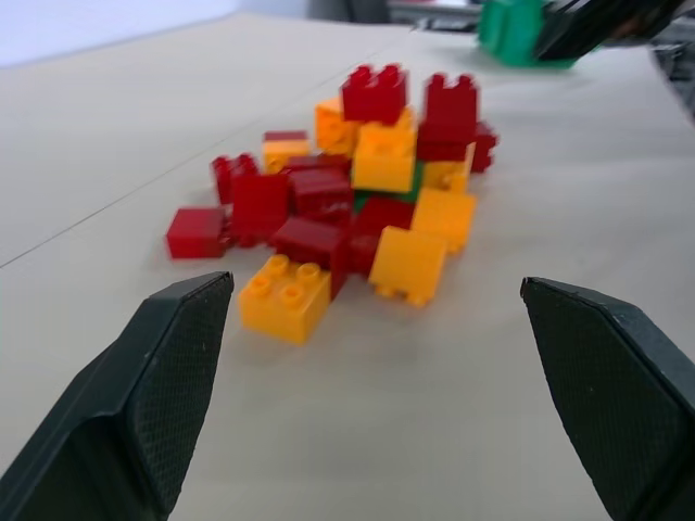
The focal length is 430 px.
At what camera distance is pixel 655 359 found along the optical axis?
0.063 meters

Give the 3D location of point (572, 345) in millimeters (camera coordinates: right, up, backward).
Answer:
(43, -16, -81)

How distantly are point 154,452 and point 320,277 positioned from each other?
0.126 metres

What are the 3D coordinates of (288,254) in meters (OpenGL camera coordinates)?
(-0.026, 0.003, -0.193)

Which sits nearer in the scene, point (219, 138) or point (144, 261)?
point (144, 261)

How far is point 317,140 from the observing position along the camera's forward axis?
0.276 m

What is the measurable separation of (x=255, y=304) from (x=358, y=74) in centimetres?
14.2

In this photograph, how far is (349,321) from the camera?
18.6cm

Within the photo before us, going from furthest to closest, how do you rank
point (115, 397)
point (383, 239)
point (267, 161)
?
point (267, 161)
point (383, 239)
point (115, 397)

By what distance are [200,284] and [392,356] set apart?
0.340 ft

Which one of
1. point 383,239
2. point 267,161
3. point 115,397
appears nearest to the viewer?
point 115,397

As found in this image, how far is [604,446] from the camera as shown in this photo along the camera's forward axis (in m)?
0.070

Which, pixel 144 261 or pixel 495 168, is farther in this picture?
pixel 495 168

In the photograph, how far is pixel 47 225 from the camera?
0.801 ft

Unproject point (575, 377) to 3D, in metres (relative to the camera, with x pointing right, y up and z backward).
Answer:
(0.043, -0.022, -0.080)

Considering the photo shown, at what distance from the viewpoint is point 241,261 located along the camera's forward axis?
221 millimetres

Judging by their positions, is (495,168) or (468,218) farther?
(495,168)

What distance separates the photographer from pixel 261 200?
0.228 meters

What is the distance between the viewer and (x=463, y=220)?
0.218 m

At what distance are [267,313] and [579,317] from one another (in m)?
0.122

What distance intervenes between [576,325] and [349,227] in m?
0.149

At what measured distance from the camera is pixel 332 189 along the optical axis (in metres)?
0.220

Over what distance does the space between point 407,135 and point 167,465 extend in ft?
0.668
